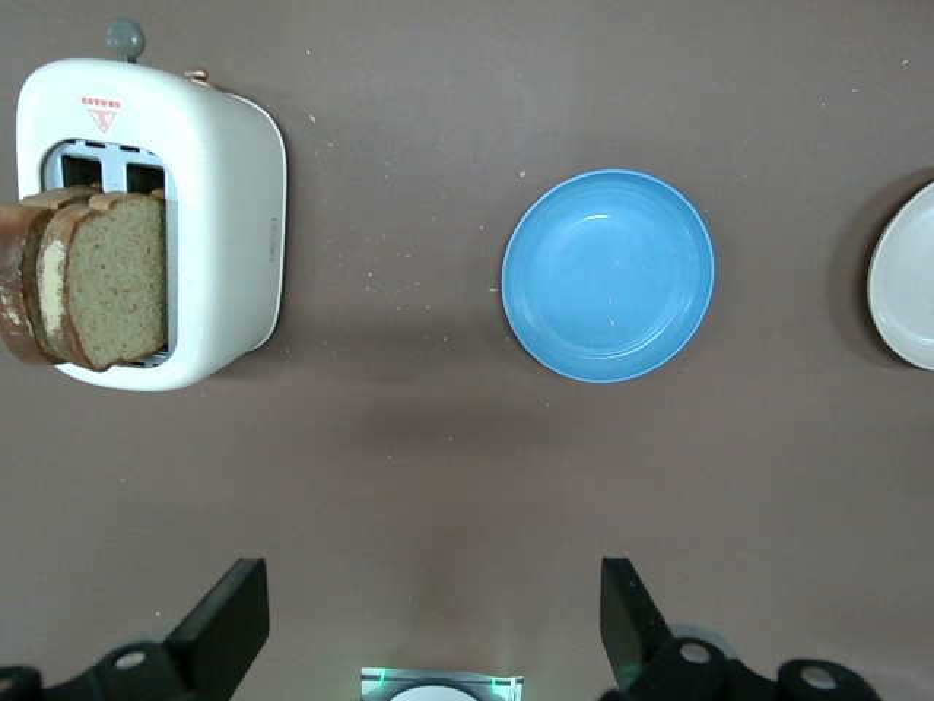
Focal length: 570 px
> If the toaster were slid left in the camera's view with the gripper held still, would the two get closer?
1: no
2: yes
1
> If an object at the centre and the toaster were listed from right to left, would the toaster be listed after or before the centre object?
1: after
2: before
1
